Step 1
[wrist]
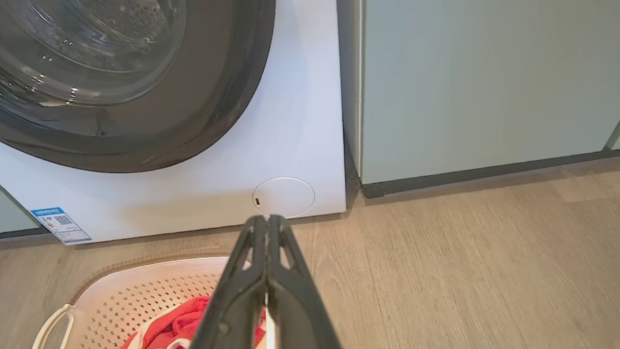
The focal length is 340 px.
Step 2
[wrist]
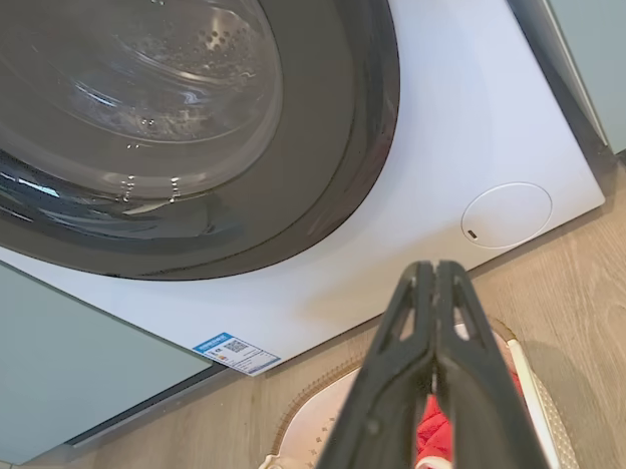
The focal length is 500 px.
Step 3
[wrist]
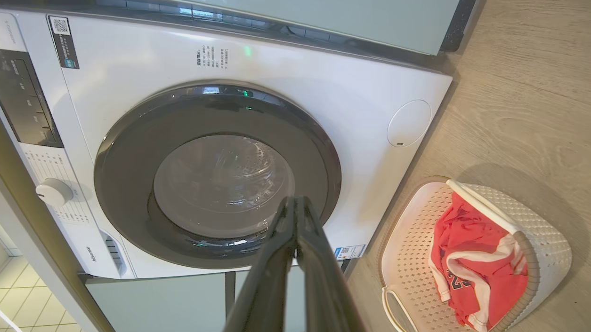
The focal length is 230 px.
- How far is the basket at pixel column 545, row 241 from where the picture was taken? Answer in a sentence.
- The estimated depth of the basket at pixel column 545, row 241 from the camera is 28.6cm.
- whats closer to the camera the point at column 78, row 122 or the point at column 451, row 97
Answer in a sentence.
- Comparing the point at column 78, row 122 with the point at column 451, row 97, the nearer to the camera is the point at column 78, row 122.
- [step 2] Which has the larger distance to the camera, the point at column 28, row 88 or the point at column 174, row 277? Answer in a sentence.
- As for the point at column 28, row 88 and the point at column 174, row 277, the farther away is the point at column 174, row 277.
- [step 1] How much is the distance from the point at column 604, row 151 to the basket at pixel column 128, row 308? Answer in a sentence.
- A string stretched from the point at column 604, row 151 to the basket at pixel column 128, row 308 would measure 84.4cm.
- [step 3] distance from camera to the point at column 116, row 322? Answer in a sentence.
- The point at column 116, row 322 lies at roughly 72.7cm from the camera.
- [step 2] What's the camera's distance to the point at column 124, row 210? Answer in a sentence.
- Seen from the camera, the point at column 124, row 210 lies at a depth of 57.0cm.
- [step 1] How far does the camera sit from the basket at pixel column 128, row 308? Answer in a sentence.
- The basket at pixel column 128, row 308 has a depth from the camera of 49.2cm.
